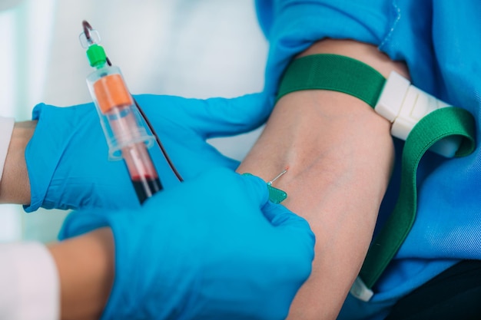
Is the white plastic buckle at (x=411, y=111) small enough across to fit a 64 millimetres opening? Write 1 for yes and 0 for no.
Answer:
1
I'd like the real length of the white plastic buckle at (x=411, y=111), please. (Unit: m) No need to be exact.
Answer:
0.06 metres
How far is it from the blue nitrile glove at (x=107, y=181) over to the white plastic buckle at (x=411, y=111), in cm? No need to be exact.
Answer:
20 centimetres
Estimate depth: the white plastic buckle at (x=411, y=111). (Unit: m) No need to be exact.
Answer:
0.45 metres
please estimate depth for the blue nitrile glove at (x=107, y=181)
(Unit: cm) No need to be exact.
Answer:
45 centimetres
